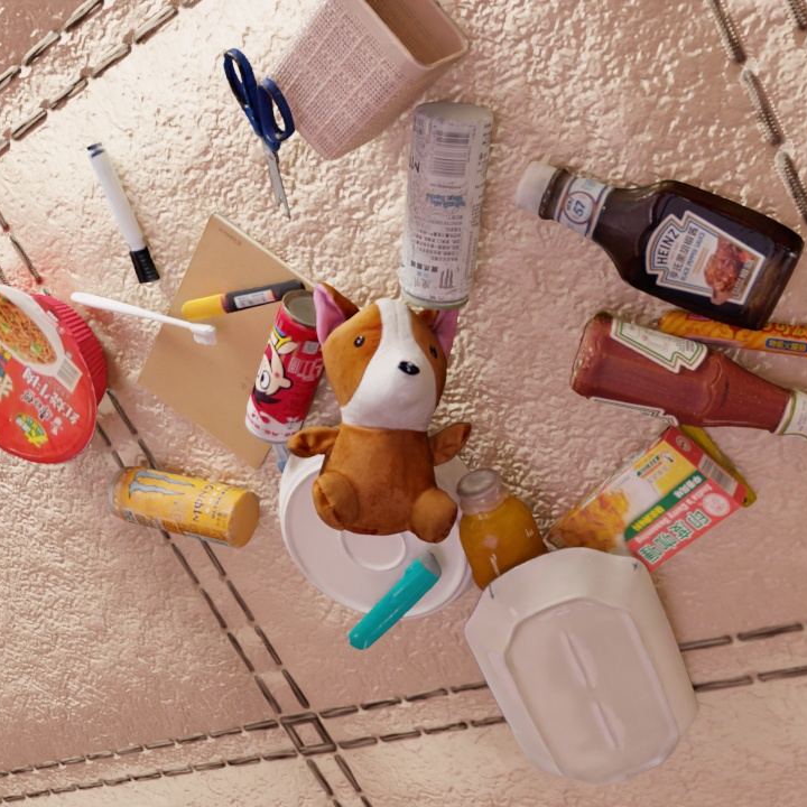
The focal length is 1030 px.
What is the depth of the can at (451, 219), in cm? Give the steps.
Edge pixels: (454, 101), (432, 308)
Actual size across the line of sight ≈ 15.6 cm
Size in pixels = sqrt((454 - 432)^2 + (308 - 101)^2) = 208 px
Depth = focal length * actual size / size in pixels = 1030 * 15.6 / 208 = 77.2 cm
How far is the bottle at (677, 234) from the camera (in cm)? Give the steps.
Edge pixels: (519, 180), (786, 285)
Actual size across the line of sight ≈ 20.1 cm
Size in pixels = sqrt((786 - 519)^2 + (285 - 180)^2) = 287 px
Depth = focal length * actual size / size in pixels = 1030 * 20.1 / 287 = 72.1 cm
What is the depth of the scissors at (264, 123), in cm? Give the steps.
Edge pixels: (224, 53), (291, 217)
Actual size across the line of sight ≈ 13.5 cm
Size in pixels = sqrt((291 - 224)^2 + (217 - 53)^2) = 177 px
Depth = focal length * actual size / size in pixels = 1030 * 13.5 / 177 = 78.6 cm
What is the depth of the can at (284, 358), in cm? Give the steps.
Edge pixels: (312, 291), (261, 440)
Actual size across the line of sight ≈ 13.6 cm
Size in pixels = sqrt((312 - 261)^2 + (440 - 291)^2) = 157 px
Depth = focal length * actual size / size in pixels = 1030 * 13.6 / 157 = 89.2 cm
